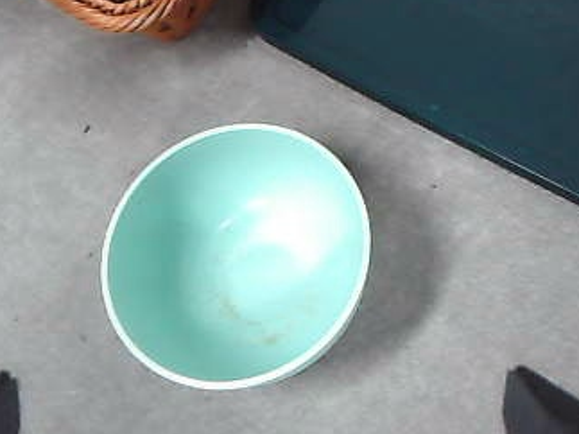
Is the teal bowl's width under 3.8 inches? Answer yes or no.
No.
Please tell me the depth of the teal bowl as seen from the camera. I need it in inches.
15.9 inches.
What's the depth to the plate, in inches?
16.1 inches.
